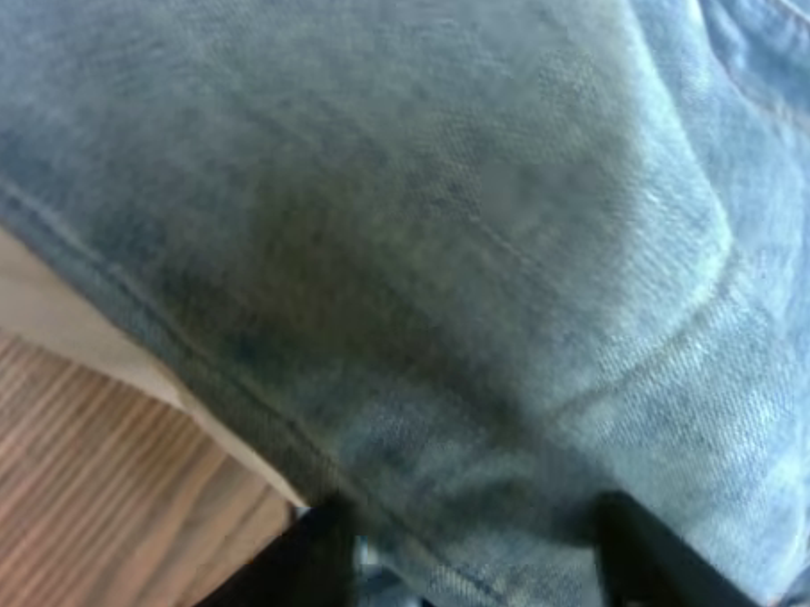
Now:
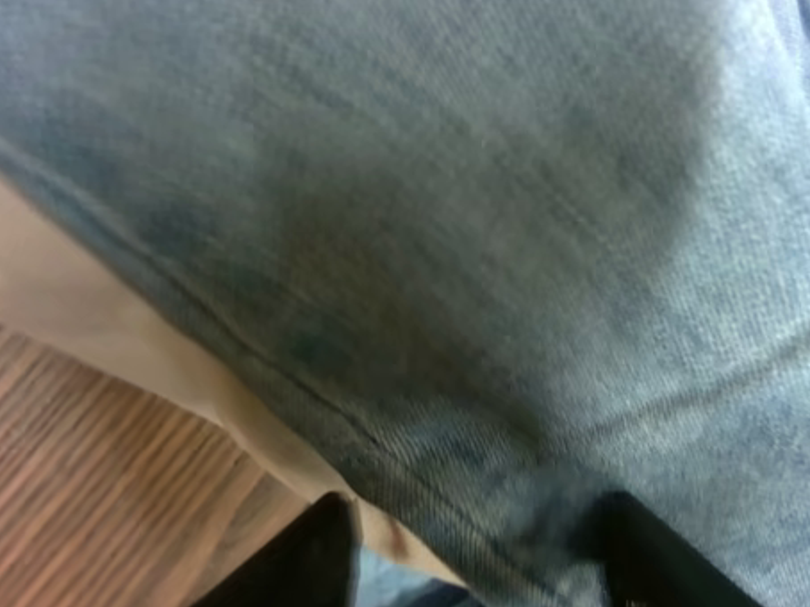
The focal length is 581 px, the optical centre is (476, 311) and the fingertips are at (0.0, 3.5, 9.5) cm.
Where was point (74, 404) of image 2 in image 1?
[42, 391]
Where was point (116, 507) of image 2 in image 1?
[85, 488]
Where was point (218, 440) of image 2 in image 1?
[182, 423]
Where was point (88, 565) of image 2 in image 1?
[57, 542]
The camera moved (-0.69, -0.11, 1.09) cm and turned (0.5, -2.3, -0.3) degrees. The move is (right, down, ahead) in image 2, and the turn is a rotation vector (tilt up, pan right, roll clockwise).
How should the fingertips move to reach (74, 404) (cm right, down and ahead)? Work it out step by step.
Same point in image 1: (42, 391)
Lens distortion: small
Without the rotation = (42, 391) rotated by (-0.5, 2.3, 0.3) degrees = (76, 392)
Shift in y = 392 − 404 = -12 px
Pixels from centre = 392 − 311 = 81 px
Depth = (focal length × move down − pixels from centre × move ahead) / shift = (581 × (-0.11) − 81 × 1.09) / (-12) = (-63.91 − 88.29) / (-12) = -152.2 / (-12) = 12.7 cm
Right of the camera = (x − centre x) × depth / focal length = (74 − 476) × 12.7 / 581 = -8.8 cm
Down from the camera = (y − centre y) × depth / focal length = (404 − 311) × 12.7 / 581 = 2.0 cm
From the fingertips = (right, down, depth) − fingertips = (-8.8, 2.0, 12.7) − (0.0, 3.5, 9.5) = (-8.8, -1.5, 3.2) cm
Would the fingertips close on that exact spot? no
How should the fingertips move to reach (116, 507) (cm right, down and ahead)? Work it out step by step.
Same point in image 1: (85, 488)
Lens distortion: small
Without the rotation = (85, 488) rotated by (-0.5, 2.3, 0.3) degrees = (116, 487)
Shift in y = 487 − 507 = -20 px
Pixels from centre = 487 − 311 = 176 px
Depth = (focal length × move down − pixels from centre × move ahead) / shift = (581 × (-0.11) − 176 × 1.09) / (-20) = (-63.91 − 191.84) / (-20) = -255.75 / (-20) = 12.8 cm
Right of the camera = (x − centre x) × depth / focal length = (116 − 476) × 12.8 / 581 = -7.9 cm
Down from the camera = (y − centre y) × depth / focal length = (507 − 311) × 12.8 / 581 = 4.3 cm
From the fingertips = (right, down, depth) − fingertips = (-7.9, 4.3, 12.8) − (0.0, 3.5, 9.5) = (-7.9, 0.8, 3.3) cm
Would the fingertips close on that exact spot? no
